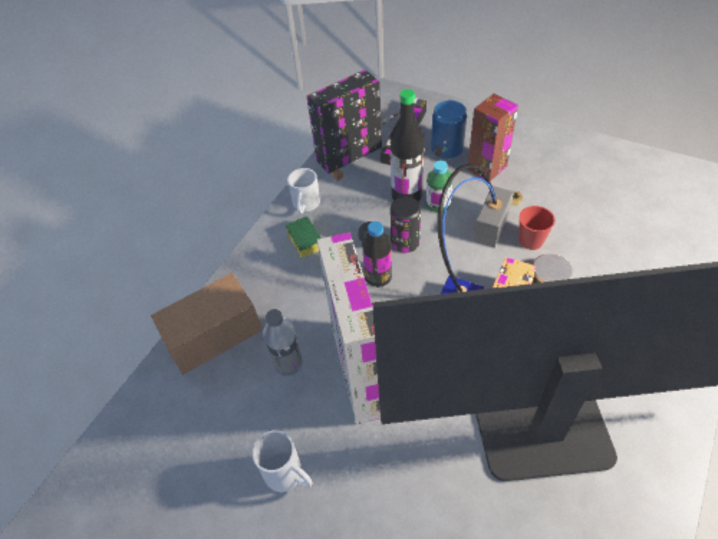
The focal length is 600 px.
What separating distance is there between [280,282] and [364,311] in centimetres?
45.4

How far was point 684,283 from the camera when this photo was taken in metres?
0.764

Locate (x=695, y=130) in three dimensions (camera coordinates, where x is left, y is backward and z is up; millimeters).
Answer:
(-1358, -2468, 564)

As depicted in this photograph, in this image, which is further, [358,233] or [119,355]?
[119,355]

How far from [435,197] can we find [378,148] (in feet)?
0.886

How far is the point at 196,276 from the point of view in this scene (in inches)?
85.16

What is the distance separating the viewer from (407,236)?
51.81 inches

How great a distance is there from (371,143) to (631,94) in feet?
5.356

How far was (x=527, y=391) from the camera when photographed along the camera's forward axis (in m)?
0.970

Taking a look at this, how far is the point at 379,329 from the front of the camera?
775 mm

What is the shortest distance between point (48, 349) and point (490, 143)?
1.601 meters

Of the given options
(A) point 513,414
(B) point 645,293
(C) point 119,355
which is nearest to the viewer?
(B) point 645,293

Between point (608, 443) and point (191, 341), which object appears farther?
point (191, 341)

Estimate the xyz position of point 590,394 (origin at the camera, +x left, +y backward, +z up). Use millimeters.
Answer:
(-375, -1003, -202)

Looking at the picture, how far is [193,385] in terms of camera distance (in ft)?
3.925

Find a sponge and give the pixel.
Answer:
[303, 236]

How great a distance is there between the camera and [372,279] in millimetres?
1297

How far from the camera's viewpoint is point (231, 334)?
1212 millimetres

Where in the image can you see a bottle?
(437,184)
